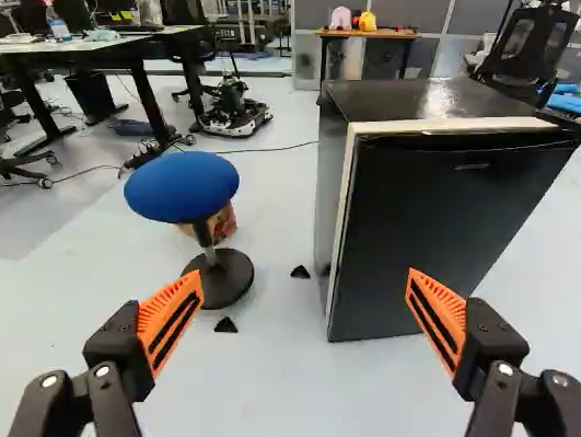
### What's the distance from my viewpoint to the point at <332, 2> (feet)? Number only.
8.7

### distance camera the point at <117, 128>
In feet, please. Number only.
8.0

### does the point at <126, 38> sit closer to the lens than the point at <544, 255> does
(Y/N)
N

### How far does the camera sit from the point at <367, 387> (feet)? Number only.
2.8

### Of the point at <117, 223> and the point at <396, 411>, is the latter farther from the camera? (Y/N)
N

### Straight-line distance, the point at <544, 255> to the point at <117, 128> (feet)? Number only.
10.6

